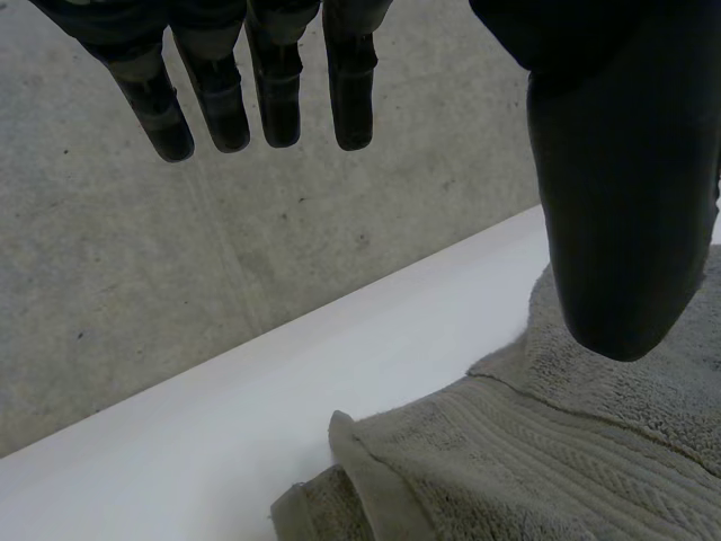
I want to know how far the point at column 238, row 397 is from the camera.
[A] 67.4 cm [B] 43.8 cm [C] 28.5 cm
B
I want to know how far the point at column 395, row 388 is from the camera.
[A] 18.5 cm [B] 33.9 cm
B
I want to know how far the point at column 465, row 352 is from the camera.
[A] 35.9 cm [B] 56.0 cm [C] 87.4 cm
A
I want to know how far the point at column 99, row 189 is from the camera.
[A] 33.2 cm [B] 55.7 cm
B
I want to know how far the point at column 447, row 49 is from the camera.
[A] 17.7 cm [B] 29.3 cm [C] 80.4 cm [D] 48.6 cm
C
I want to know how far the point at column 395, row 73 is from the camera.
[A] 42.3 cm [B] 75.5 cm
B
